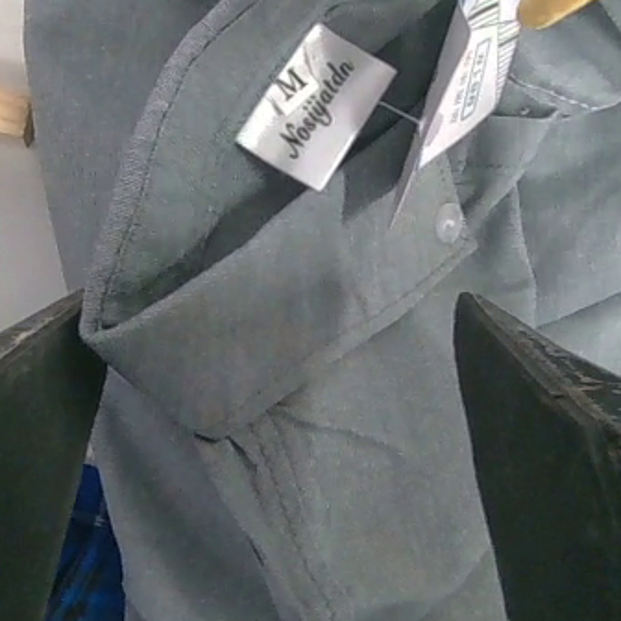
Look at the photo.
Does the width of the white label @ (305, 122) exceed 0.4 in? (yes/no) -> yes
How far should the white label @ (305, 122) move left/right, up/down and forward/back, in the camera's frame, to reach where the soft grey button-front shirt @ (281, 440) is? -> left: 0.2 in, then down: 2.8 in, then forward: 0.1 in
